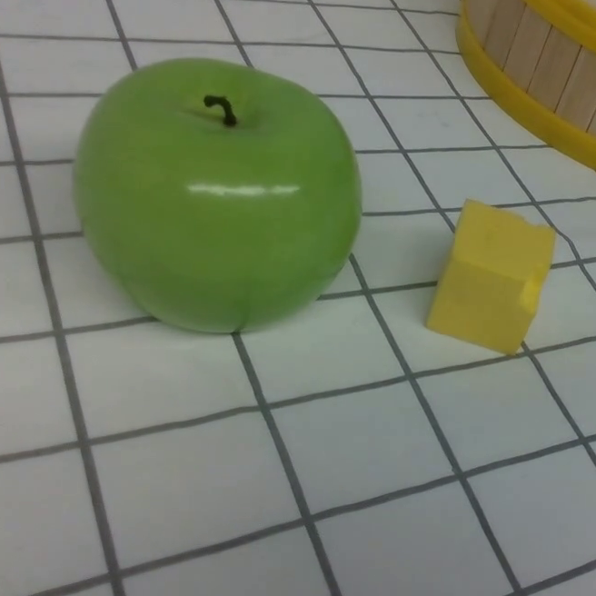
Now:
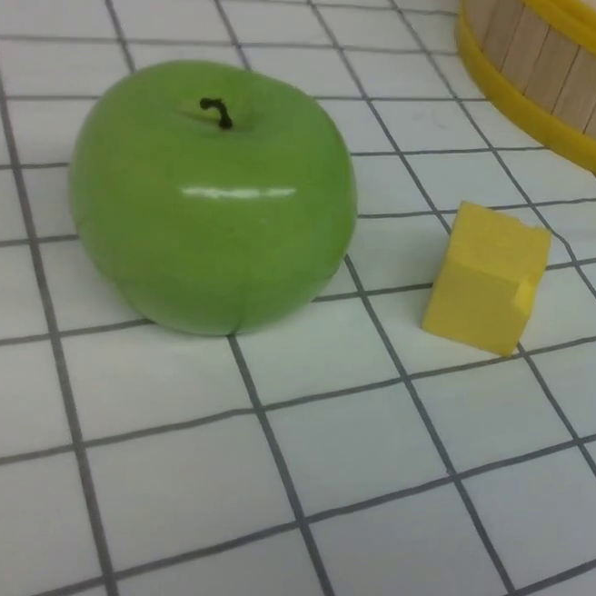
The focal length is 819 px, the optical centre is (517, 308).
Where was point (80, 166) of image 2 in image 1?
[84, 163]
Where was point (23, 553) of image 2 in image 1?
[27, 551]
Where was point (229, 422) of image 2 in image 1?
[234, 419]
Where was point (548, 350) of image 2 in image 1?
[552, 349]
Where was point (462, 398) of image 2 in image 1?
[467, 396]
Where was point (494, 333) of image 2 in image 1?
[499, 332]
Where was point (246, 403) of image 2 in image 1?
[251, 401]
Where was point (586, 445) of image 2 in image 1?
[591, 444]
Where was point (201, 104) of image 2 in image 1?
[205, 101]
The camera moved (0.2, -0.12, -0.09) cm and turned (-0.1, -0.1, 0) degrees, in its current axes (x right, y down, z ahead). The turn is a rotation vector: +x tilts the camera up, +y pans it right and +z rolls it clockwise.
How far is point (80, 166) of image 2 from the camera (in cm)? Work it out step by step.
Same point in image 1: (84, 163)
Lens distortion: small
Corrected for the turn = (84, 163) rotated by (0.1, 0.1, 0) degrees = (86, 162)
Disparity in x = 86 - 80 = 6 px, too small to triangulate
Depth by eye: about 21.8 cm
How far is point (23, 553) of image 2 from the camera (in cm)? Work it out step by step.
Same point in image 1: (27, 551)
Lens distortion: small
Corrected for the turn = (27, 551) rotated by (0.1, 0.1, 0) degrees = (29, 549)
Disparity in x = 29 - 23 = 6 px, too small to triangulate
Depth by eye: about 19.4 cm
